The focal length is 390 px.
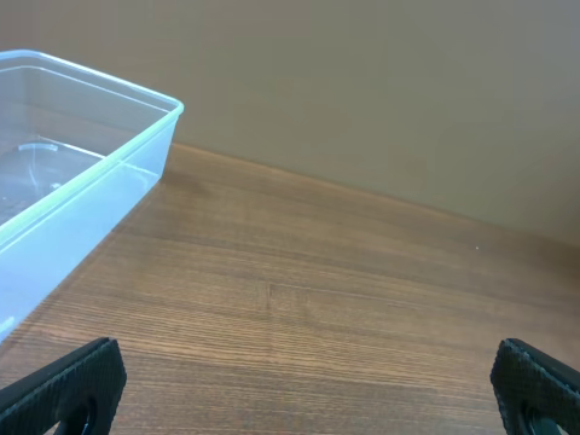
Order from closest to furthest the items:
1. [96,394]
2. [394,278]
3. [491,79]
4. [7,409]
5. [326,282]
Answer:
[7,409], [96,394], [326,282], [394,278], [491,79]

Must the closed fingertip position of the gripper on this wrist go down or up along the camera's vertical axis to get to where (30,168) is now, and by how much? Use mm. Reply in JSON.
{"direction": "up", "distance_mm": 86}

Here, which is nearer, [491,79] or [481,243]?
[491,79]

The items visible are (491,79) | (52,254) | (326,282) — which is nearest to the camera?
(52,254)

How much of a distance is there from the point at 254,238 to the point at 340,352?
6.51 inches

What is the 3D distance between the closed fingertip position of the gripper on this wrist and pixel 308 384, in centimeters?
22.8

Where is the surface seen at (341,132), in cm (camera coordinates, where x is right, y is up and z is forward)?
(8.1, 13.3, 61.2)

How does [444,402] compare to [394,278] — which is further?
[394,278]

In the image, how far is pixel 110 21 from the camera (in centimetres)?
50.6

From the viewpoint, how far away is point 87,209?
303 mm

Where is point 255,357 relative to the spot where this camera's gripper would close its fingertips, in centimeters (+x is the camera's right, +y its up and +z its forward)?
(-3.1, -7.6, 21.5)

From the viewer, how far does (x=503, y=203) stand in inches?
28.14

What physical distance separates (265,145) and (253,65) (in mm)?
119

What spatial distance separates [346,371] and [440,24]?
48.1cm

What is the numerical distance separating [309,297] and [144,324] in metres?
0.155

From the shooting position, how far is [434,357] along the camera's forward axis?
14.57 inches

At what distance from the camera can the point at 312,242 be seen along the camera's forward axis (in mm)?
477

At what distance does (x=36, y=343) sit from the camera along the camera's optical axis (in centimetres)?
26.8

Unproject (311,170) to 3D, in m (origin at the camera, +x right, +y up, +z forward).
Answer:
(0.036, 0.076, 0.644)

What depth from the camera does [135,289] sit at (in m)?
0.332

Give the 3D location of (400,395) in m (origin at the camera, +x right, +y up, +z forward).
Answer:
(0.092, -0.148, 0.319)

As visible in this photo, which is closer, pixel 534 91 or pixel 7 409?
pixel 7 409

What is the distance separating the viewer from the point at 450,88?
58.7 centimetres

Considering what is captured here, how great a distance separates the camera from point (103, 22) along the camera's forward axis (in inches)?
19.92

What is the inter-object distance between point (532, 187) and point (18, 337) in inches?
30.61

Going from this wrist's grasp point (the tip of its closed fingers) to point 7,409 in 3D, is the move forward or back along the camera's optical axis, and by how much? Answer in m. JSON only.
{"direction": "back", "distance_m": 0.032}

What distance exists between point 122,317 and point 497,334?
1.278 ft
